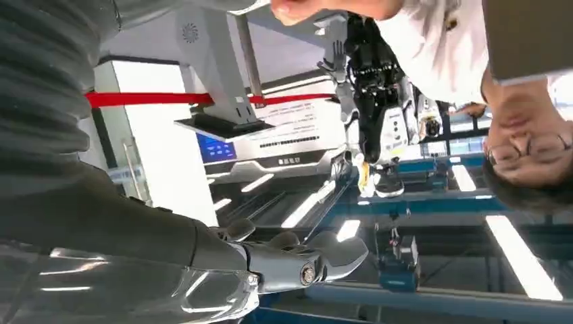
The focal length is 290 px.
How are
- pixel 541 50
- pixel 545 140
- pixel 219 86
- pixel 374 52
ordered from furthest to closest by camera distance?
pixel 374 52 → pixel 219 86 → pixel 545 140 → pixel 541 50

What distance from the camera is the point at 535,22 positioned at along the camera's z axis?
0.694 feet

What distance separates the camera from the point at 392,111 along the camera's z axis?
1.990 m

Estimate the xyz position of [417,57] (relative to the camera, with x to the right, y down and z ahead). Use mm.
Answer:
(335, -275, 746)

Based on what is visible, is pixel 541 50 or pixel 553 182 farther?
pixel 553 182

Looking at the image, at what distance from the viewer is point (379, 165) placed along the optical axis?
208.6cm

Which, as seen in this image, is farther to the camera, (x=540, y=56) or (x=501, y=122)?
(x=501, y=122)

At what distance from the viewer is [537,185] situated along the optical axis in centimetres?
61.4

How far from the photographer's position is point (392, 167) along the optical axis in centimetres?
219.1

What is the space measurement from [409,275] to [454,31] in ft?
6.376

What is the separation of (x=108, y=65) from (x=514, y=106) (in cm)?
341.3

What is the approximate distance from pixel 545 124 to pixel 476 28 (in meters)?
0.265

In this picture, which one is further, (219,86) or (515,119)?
(219,86)

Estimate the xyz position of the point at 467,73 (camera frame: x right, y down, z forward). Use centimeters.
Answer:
(44.2, -22.2, 70.8)

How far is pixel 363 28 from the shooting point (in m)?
1.952

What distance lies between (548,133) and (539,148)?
0.034 meters

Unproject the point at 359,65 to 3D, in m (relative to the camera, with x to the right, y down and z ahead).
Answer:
(0.488, -0.661, 1.964)

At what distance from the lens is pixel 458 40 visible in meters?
0.702

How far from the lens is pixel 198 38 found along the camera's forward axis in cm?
136.0

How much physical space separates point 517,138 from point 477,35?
0.852 ft

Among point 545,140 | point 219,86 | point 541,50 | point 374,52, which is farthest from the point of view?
point 374,52

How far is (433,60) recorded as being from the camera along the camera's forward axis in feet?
2.412
